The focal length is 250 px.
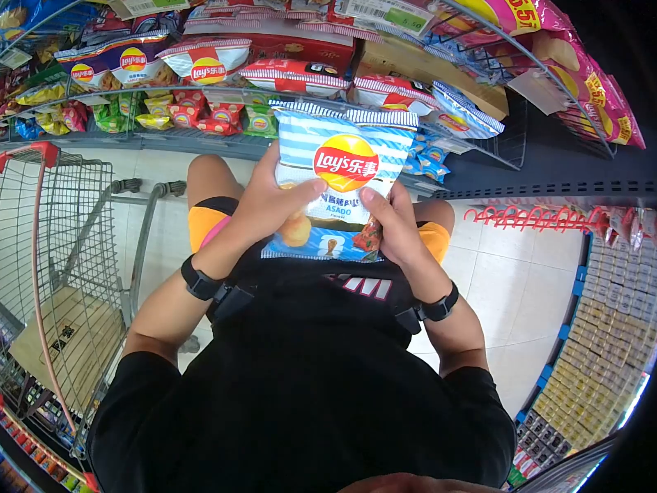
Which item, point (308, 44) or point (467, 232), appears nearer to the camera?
point (308, 44)

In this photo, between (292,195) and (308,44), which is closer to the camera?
(292,195)

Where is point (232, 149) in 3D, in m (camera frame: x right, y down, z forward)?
(-0.307, -0.313, 0.733)

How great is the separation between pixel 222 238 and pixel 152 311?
0.463 ft

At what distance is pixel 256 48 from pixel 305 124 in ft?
1.192

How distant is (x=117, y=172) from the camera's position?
0.806 metres

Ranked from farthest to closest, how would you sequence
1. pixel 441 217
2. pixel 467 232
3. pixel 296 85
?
pixel 467 232 → pixel 441 217 → pixel 296 85

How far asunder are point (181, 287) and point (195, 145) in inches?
24.96

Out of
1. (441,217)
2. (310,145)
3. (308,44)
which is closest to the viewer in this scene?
(310,145)

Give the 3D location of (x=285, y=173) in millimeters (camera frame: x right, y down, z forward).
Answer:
(-46, -79, 266)

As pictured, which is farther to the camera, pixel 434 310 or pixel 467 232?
pixel 467 232

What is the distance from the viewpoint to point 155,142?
69.9cm

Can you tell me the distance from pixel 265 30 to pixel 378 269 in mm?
541

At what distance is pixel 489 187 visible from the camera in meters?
0.622

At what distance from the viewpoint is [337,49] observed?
38.6 centimetres

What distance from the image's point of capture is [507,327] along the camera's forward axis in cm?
114.4

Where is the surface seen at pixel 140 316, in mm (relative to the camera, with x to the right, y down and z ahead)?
(-249, 101, 264)

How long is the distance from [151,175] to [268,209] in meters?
0.983

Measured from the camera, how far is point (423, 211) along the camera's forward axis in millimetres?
589

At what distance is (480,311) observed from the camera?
116.1 centimetres

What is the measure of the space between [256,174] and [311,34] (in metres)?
0.358

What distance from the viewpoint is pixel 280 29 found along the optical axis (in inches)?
14.24

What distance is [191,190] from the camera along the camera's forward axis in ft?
1.548
